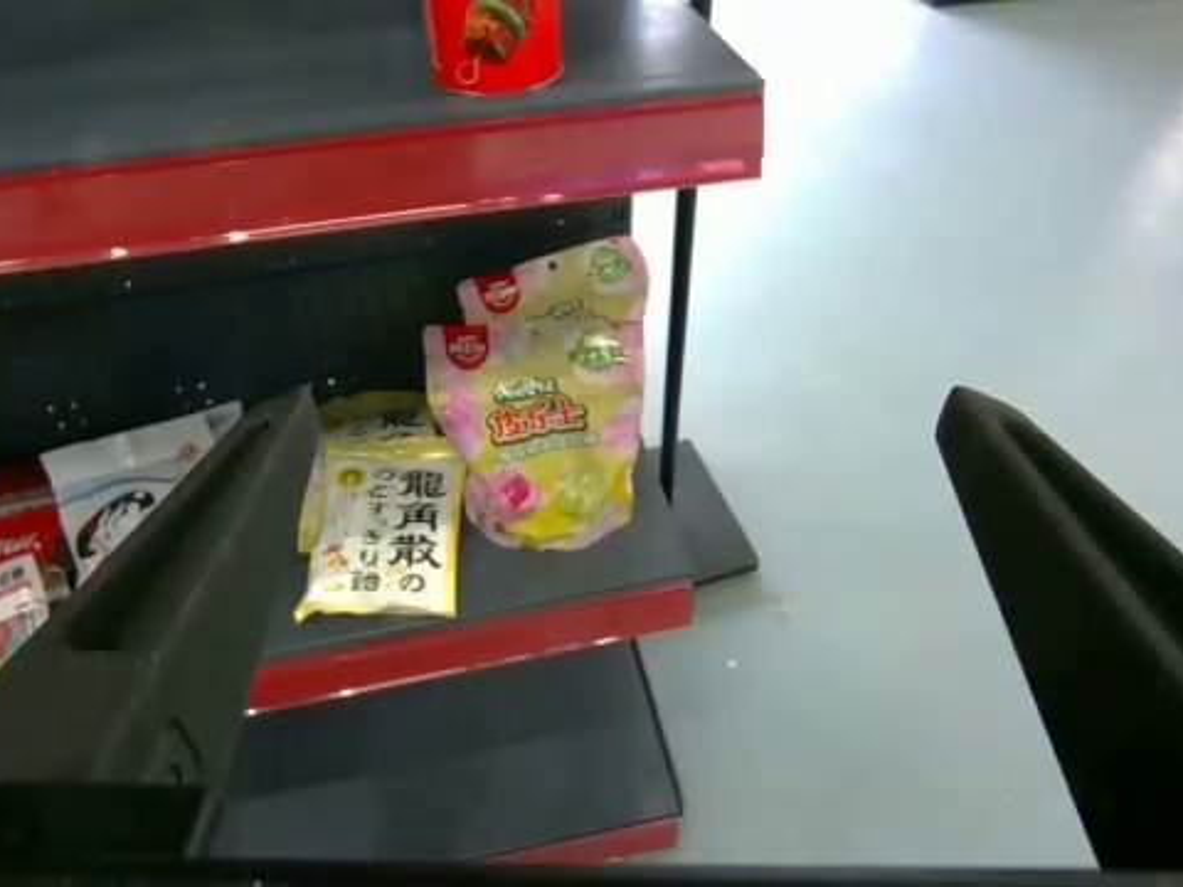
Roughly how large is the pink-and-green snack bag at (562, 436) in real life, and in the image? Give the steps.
Actual size: about 15.2 cm
Opposite edges: (447, 436), (637, 436)
Size in pixels = 637 - 447 = 190 px
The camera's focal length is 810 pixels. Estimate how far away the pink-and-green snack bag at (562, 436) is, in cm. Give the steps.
Distance from the camera = focal length * actual size / size in pixels = 810 * 15.2 / 190 = 64.8 cm
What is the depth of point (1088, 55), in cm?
264.3
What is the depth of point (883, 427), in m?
1.564
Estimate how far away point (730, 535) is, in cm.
131.7
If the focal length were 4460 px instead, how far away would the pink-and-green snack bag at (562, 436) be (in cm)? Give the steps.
Distance from the camera = focal length * actual size / size in pixels = 4460 * 15.2 / 190 = 356.8 cm
